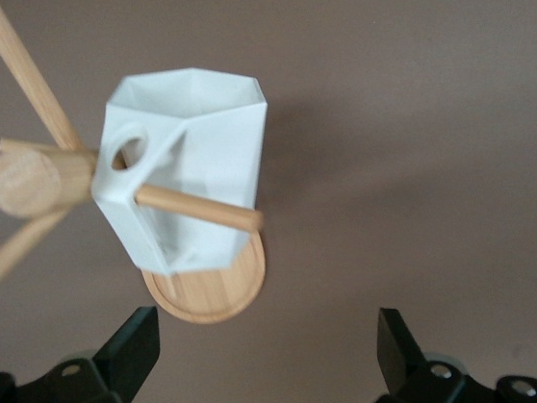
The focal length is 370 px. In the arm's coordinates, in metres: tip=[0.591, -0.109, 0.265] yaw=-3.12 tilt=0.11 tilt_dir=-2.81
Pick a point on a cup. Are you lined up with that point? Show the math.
Cup: at (188, 181)
Where the gripper would land: (258, 232)
Error right in the image ≈ -0.036 m
Error up in the image ≈ 0.067 m
Image right, in the arm's axes = (cos(yaw), sin(yaw)) = (cos(-3.12), sin(-3.12)) = (-1.000, -0.022)
Image up, in the arm's axes = (-sin(yaw), cos(yaw)) = (0.022, -1.000)
Move = error right × image right + error up × image up = -0.036 × (-1.000, -0.022) + 0.067 × (0.022, -1.000) = (0.037, -0.066) m
Goal = tip + move = (0.591, -0.109) + (0.037, -0.066) = (0.628, -0.175) m
Length of the move = √(0.037² + (-0.066)²) = 0.076 m
Lined up (within 0.02 m)? 0.076 ≥ 0.02, so no
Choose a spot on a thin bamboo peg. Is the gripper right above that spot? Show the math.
Thin bamboo peg: at (198, 208)
Where the gripper would land: (258, 232)
Error right in the image ≈ -0.028 m
Error up in the image ≈ 0.056 m
Image right, in the arm's axes = (cos(yaw), sin(yaw)) = (cos(-3.12), sin(-3.12)) = (-1.000, -0.022)
Image up, in the arm's axes = (-sin(yaw), cos(yaw)) = (0.022, -1.000)
Move = error right × image right + error up × image up = -0.028 × (-1.000, -0.022) + 0.056 × (0.022, -1.000) = (0.029, -0.055) m
Goal = tip + move = (0.591, -0.109) + (0.029, -0.055) = (0.620, -0.164) m
Length of the move = √(0.029² + (-0.055)²) = 0.062 m
Lined up (within 0.02 m)? 0.062 ≥ 0.02, so no
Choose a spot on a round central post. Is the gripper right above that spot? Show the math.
Round central post: at (34, 183)
Where the gripper would land: (258, 232)
Error right in the image ≈ -0.083 m
Error up in the image ≈ 0.068 m
Image right, in the arm's axes = (cos(yaw), sin(yaw)) = (cos(-3.12), sin(-3.12)) = (-1.000, -0.022)
Image up, in the arm's axes = (-sin(yaw), cos(yaw)) = (0.022, -1.000)
Move = error right × image right + error up × image up = -0.083 × (-1.000, -0.022) + 0.068 × (0.022, -1.000) = (0.084, -0.066) m
Goal = tip + move = (0.591, -0.109) + (0.084, -0.066) = (0.675, -0.175) m
Length of the move = √(0.084² + (-0.066)²) = 0.107 m
Lined up (within 0.02 m)? 0.107 ≥ 0.02, so no
